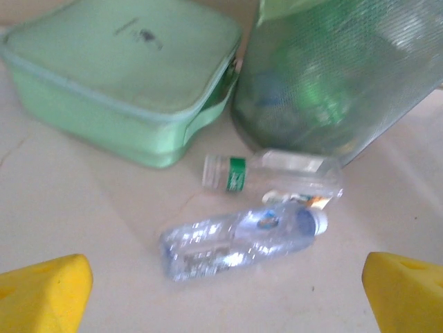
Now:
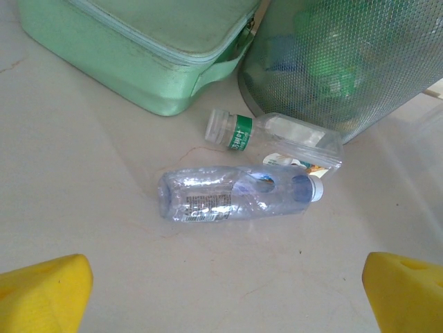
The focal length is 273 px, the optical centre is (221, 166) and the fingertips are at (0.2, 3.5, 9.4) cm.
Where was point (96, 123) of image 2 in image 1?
[96, 187]
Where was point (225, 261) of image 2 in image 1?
[234, 310]
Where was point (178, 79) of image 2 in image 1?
[166, 135]
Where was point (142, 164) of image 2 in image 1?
[143, 222]
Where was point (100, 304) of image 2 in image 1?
out of view
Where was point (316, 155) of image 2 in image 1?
[315, 186]
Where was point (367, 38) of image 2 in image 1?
[349, 64]
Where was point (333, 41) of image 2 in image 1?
[313, 72]
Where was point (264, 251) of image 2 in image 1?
[274, 293]
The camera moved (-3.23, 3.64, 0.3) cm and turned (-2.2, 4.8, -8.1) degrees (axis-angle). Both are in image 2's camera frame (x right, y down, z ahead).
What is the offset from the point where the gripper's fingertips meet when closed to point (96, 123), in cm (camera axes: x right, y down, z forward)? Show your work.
Match in image 1: (96, 187)
Lens distortion: small
With the camera's turn undone = (96, 187) rotated by (2.2, -4.8, 8.1) degrees = (66, 157)
Parallax in y = 157 - 123 = 34 px
Pixels from centre = 157 - 166 = -9 px
Depth = (focal length * move down - pixels from centre * move ahead) / parallax = (273 * 3.64 - (-9) * 0.3) / 34 = (993.72 - (-2.7)) / 34 = 996.42 / 34 = 29.3 cm
Right of the camera ≈ -13.6 cm
Down from the camera ≈ -4.6 cm
Offset = (right, down, depth) - fingertips = (-13.6, -4.6, 29.3) - (0.2, 3.5, 9.4) = (-13.8, -8.1, 19.9) cm
Between the fingers? no
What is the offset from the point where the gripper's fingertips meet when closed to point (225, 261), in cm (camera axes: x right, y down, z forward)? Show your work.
Match in image 1: (234, 310)
Lens distortion: small
With the camera's turn undone = (234, 310) rotated by (2.2, -4.8, 8.1) degrees = (192, 296)
Parallax in y = 296 - 261 = 35 px
Pixels from centre = 296 - 166 = 130 px
Depth = (focal length * move down - pixels from centre * move ahead) / parallax = (273 * 3.64 - 130 * 0.3) / 35 = (993.72 - 39) / 35 = 954.72 / 35 = 27.3 cm
Right of the camera = (x - centre x) * depth / focal length = (225 - 221) * 27.3 / 273 = 0.4 cm
Down from the camera = (y - centre y) * depth / focal length = (261 - 166) * 27.3 / 273 = 9.5 cm
Offset = (right, down, depth) - fingertips = (0.4, 9.5, 27.3) - (0.2, 3.5, 9.4) = (0.2, 6.0, 17.9) cm
Between the fingers? no
